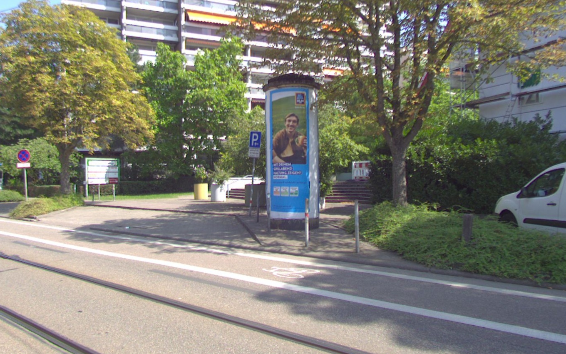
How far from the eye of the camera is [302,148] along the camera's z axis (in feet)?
37.5

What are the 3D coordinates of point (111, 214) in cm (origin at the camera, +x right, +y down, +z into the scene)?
(-780, 166, 1828)

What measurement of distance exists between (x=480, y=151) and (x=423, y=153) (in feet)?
5.42

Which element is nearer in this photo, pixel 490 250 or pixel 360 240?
pixel 490 250

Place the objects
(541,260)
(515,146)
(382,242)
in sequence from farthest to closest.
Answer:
(515,146), (382,242), (541,260)

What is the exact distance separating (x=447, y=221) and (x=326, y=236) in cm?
286

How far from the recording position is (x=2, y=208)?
939 inches

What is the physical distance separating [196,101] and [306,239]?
21.5m

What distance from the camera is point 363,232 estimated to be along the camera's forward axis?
10212 mm

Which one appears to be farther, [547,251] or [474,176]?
[474,176]

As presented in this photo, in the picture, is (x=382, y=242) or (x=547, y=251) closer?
(x=547, y=251)

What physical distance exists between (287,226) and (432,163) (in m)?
5.88

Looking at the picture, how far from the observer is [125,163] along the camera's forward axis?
129 ft

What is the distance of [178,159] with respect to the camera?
3624 cm

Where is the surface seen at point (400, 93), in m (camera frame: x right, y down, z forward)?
(2.74, -1.93, 10.10)

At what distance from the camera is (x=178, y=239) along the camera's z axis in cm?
1076

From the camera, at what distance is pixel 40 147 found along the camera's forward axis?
1326 inches

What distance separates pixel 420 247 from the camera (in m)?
7.83

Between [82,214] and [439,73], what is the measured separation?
16136mm

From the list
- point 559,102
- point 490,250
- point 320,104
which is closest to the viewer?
point 490,250

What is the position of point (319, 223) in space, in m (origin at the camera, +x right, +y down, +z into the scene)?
(1.02, 1.27, 11.89)

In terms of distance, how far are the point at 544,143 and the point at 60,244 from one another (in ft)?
45.7

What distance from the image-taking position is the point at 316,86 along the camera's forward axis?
1186cm
